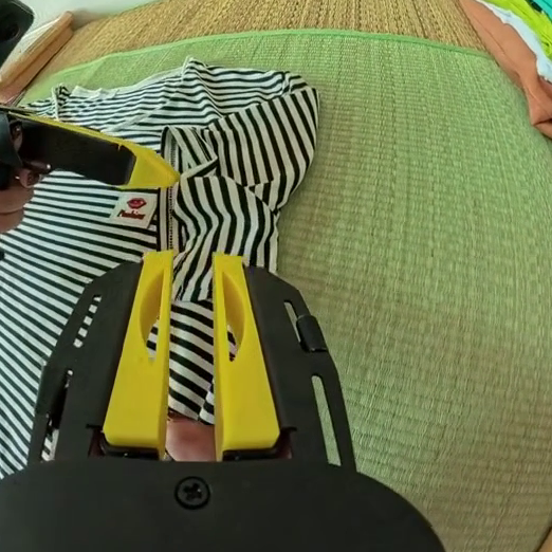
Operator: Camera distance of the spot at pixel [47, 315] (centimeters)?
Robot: Approx. 23.0 cm
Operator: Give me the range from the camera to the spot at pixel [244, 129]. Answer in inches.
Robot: Approx. 10.8 in
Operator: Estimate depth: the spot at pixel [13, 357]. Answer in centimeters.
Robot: Approx. 21.4 cm
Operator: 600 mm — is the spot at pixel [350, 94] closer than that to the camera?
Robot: Yes
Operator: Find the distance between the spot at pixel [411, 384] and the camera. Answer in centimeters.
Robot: Approx. 19.0 cm
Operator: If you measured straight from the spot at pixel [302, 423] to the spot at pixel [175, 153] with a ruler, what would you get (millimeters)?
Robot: Approx. 278 mm
